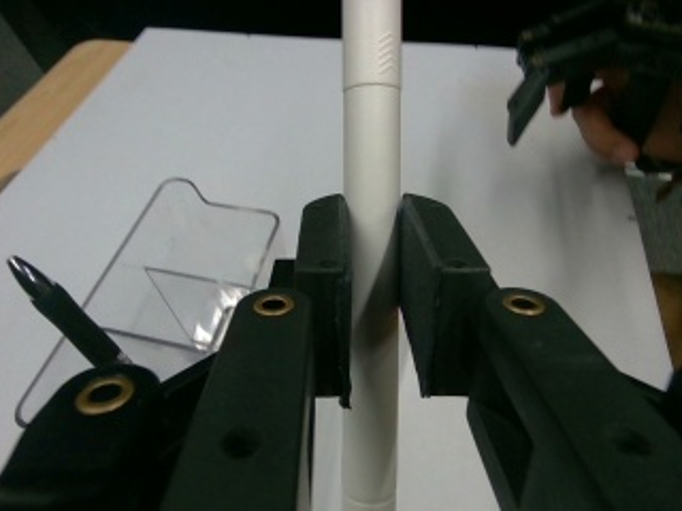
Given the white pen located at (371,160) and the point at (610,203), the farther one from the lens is the point at (610,203).
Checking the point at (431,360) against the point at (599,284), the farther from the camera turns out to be the point at (599,284).
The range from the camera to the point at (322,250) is 85 millimeters.
